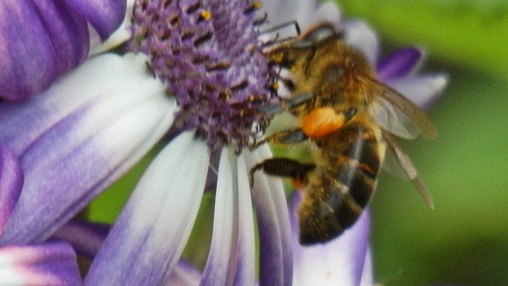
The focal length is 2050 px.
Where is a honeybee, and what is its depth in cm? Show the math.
Position in the image: (340, 132)
Endpoints: (329, 24), (344, 229)
Size in the image = √((344 - 329)² + (229 - 24)²) = 206 px
Actual size ≈ 1.3 cm
Depth = focal length · actual size / size in the image = 2050 · 1.3 / 206 = 12.9 cm
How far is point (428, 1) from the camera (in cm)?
14.5
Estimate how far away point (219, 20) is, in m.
0.123
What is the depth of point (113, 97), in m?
0.116
